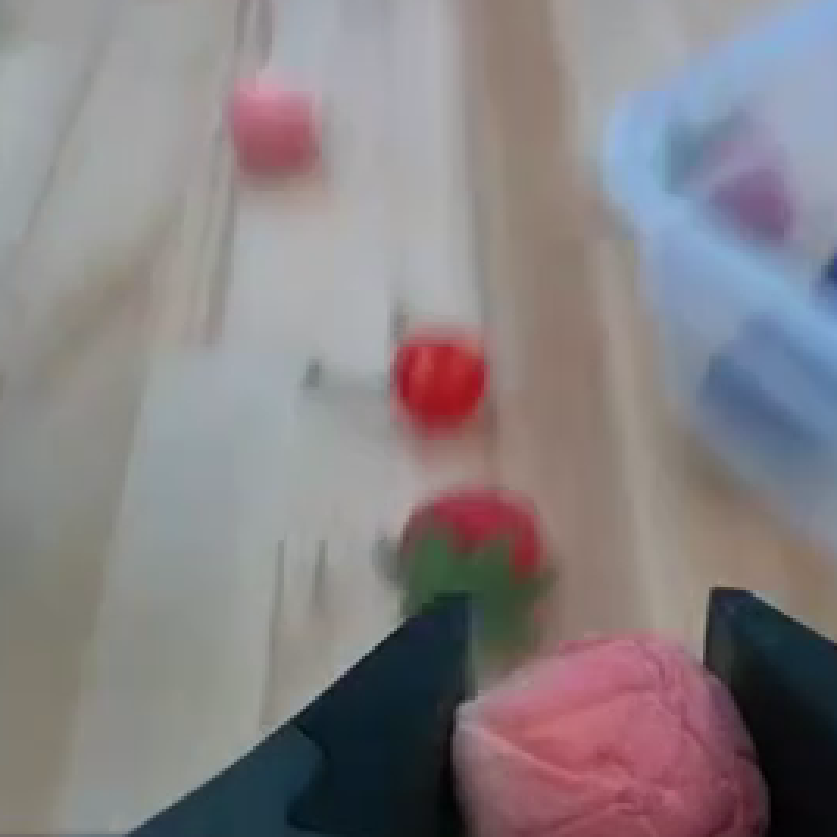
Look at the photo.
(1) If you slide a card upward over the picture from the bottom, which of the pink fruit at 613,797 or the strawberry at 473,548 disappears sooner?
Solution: The pink fruit
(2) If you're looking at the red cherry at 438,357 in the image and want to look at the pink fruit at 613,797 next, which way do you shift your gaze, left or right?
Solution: Right
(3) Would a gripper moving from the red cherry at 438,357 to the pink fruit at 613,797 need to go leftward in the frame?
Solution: No
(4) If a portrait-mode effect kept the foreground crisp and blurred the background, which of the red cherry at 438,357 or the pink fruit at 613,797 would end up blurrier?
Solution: The red cherry
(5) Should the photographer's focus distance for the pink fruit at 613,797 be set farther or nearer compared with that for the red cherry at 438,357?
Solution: Nearer
